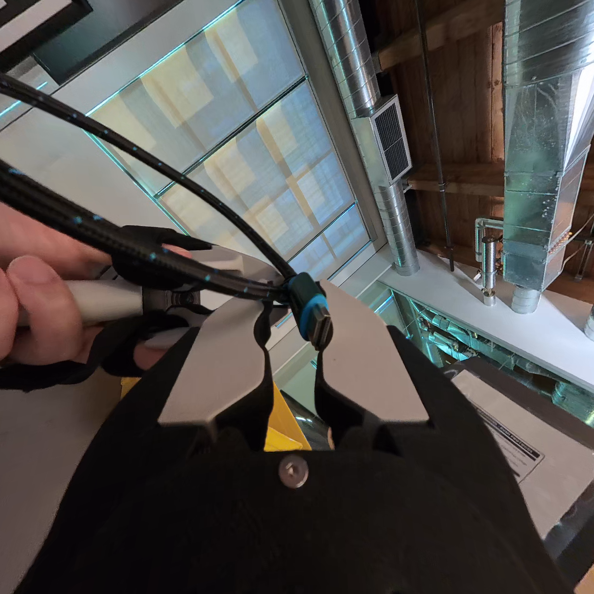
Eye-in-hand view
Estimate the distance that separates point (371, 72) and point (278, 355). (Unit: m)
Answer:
3.33
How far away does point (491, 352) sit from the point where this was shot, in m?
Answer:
3.37
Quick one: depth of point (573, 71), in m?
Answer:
1.19
